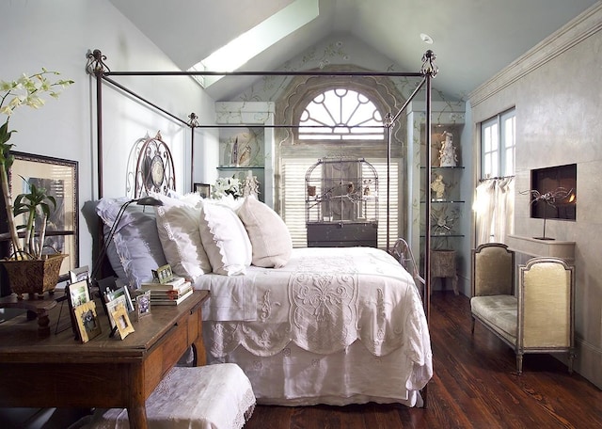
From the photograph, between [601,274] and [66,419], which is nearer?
[66,419]

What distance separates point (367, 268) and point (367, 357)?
21.1 inches

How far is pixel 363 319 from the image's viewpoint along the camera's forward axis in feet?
7.65

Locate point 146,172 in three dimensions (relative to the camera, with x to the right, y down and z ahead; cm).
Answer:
(-119, -32, 312)

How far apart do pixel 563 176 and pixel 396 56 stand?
2.84 metres

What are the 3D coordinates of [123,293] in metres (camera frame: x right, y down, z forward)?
(-0.68, 0.31, 1.56)

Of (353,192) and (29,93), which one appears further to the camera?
(353,192)

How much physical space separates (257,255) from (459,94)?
383 cm

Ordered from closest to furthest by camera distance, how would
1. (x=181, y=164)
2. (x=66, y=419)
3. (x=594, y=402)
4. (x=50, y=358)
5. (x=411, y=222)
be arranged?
(x=50, y=358) < (x=66, y=419) < (x=594, y=402) < (x=181, y=164) < (x=411, y=222)

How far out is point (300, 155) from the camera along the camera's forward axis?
5496 millimetres

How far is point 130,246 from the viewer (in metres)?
2.22

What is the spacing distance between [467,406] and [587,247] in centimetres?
143

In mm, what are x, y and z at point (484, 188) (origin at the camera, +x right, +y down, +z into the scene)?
(2134, -300, 4691)

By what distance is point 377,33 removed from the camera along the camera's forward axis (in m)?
4.90

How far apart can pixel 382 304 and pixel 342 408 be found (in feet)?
2.26

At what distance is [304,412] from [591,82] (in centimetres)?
290

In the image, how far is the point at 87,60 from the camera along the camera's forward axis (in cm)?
229

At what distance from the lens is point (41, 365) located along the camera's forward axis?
4.22 feet

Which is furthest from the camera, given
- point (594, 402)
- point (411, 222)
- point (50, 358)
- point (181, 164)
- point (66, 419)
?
point (411, 222)

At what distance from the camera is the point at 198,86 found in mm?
4508

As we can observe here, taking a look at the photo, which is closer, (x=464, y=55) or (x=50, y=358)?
(x=50, y=358)

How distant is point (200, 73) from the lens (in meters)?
2.47

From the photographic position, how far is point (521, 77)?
148 inches
